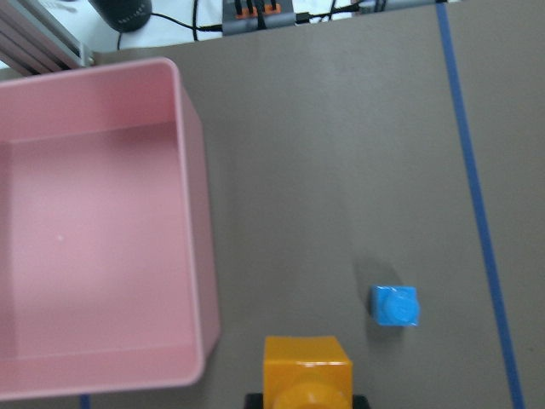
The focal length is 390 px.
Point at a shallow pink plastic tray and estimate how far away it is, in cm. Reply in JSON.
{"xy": [108, 302], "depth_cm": 38.5}
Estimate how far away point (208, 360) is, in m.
0.370
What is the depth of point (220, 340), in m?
0.372
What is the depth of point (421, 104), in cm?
40.0
